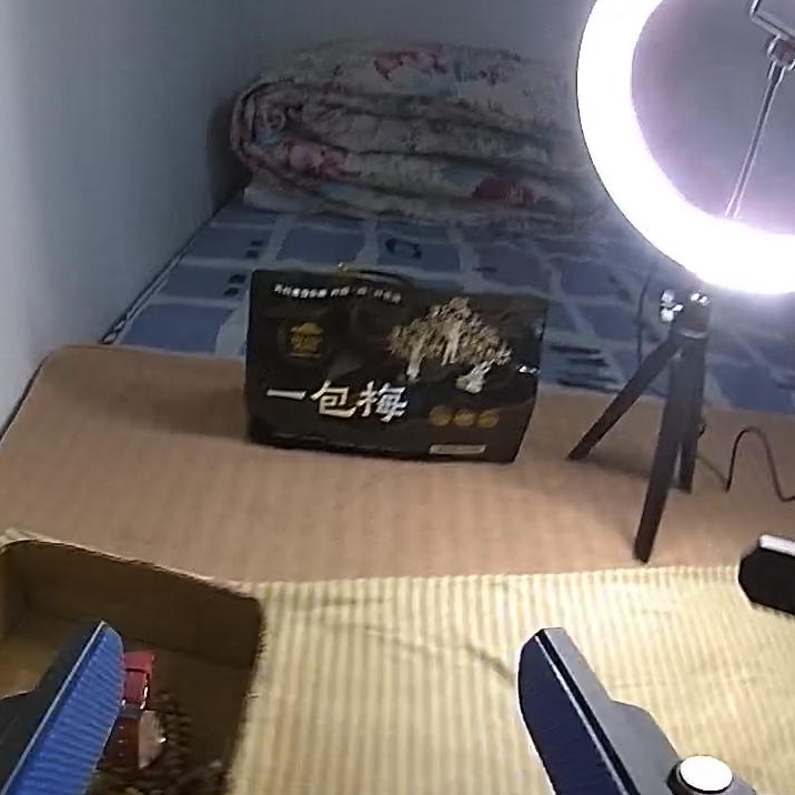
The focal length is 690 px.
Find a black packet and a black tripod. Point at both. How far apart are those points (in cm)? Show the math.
Black packet: pixel (390, 383), depth ≈ 54.0 cm
Black tripod: pixel (666, 434), depth ≈ 46.9 cm
Offset in the image plane ≈ 21.0 cm
Depth offset = 54.0 - 46.9 = 7.1 cm
Straight-line distance = √(offset in the image plane² + depth offset²) = √(21.0² + 7.1²) = 22.2 cm
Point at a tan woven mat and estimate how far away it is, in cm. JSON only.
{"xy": [369, 489], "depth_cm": 53.7}
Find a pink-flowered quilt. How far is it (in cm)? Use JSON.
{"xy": [402, 128], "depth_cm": 107.5}
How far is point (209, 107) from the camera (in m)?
1.073
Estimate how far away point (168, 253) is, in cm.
98.2
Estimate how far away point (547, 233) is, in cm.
116.8
